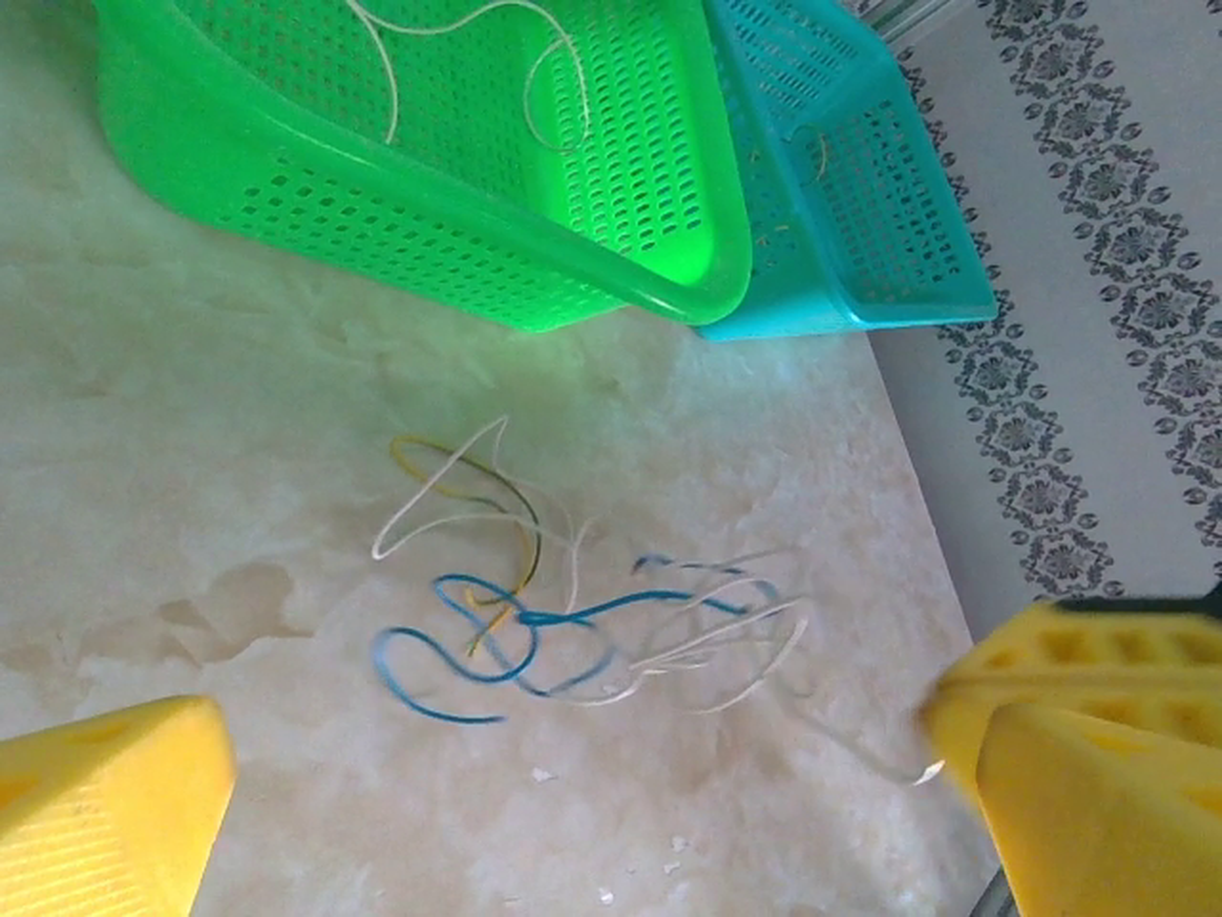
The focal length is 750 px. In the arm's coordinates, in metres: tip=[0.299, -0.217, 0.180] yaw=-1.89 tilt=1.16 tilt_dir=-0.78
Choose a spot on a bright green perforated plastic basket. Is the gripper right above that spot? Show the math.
Bright green perforated plastic basket: at (243, 106)
Going straight down, the gripper lands at: (151, 808)
Offset right in the image ≈ -0.050 m (measured parallel to the ground, though from here the point appears right of the landing spot)
Offset up in the image ≈ 0.139 m
Image right, in the arm's axes = (cos(yaw), sin(yaw)) = (cos(-1.89), sin(-1.89)) = (-0.314, -0.949)
Image up, in the arm's axes = (-sin(yaw), cos(yaw)) = (0.949, -0.314)
Move = offset right · image right + offset up · image up = -0.050 · (-0.314, -0.949) + 0.139 · (0.949, -0.314) = (0.148, 0.004) m
Target = tip + move = (0.299, -0.217) + (0.148, 0.004) = (0.447, -0.213) m
Distance to move = √(0.148² + 0.004²) = 0.148 m
Lined up (within 0.02 m)? 0.148 ≥ 0.02, so no
